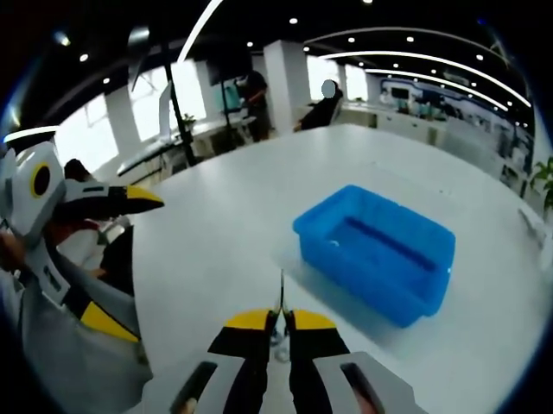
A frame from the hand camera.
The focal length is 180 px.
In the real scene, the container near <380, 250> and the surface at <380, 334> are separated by 111 millimeters, point to point.
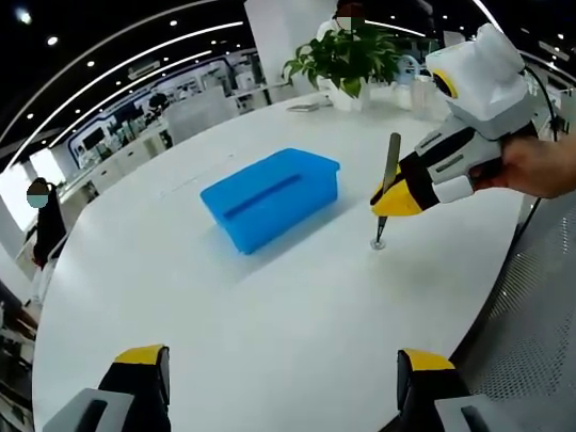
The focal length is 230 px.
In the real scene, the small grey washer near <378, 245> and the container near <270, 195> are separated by 190 millimeters, point to point.
